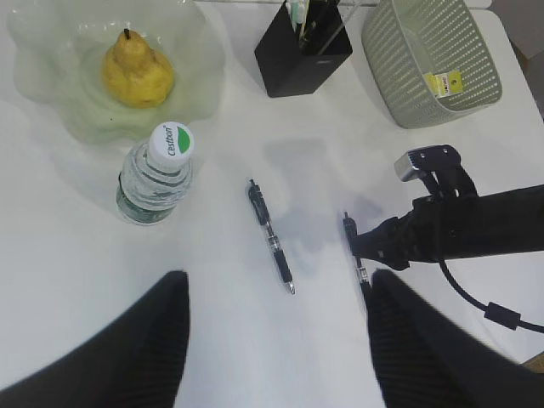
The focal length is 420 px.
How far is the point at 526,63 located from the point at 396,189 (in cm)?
177.3

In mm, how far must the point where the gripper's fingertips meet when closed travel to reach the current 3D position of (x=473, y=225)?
279

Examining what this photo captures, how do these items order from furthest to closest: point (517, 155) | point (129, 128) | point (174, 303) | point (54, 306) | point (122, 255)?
point (517, 155)
point (129, 128)
point (122, 255)
point (54, 306)
point (174, 303)

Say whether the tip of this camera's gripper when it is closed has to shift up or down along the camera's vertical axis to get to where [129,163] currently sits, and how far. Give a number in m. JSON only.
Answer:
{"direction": "up", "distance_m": 0.054}

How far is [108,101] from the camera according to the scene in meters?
0.477

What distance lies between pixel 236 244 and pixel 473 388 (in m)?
0.434

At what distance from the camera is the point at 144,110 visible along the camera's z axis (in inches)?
19.24

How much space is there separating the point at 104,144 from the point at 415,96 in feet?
1.353

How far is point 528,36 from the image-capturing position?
1.883 m

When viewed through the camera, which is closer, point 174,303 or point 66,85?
point 174,303

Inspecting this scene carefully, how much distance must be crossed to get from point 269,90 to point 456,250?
0.319m

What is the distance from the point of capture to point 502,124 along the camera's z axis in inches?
29.65

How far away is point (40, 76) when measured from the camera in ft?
1.383

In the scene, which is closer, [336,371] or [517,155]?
[336,371]

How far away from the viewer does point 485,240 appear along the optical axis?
34.1 centimetres

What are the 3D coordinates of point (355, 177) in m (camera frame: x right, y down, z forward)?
(0.117, -0.018, 0.591)

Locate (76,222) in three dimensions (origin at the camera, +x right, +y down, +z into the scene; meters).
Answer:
(-0.202, 0.033, 0.431)

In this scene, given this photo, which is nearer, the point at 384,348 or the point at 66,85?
the point at 384,348

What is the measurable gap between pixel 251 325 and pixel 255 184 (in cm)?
16.9

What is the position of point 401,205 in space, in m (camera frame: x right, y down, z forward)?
(0.187, 0.023, 0.608)

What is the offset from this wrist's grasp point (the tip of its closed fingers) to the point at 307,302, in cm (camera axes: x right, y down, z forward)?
(3.9, 10.5, 38.7)

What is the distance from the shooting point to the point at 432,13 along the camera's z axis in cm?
68.0

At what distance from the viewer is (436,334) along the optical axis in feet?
0.277

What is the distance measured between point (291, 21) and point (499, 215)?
0.314m

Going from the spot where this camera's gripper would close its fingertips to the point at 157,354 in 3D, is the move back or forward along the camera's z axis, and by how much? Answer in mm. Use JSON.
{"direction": "back", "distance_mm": 31}

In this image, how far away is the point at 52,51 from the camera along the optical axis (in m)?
0.455

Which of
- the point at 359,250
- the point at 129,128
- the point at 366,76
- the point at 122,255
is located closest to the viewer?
the point at 122,255
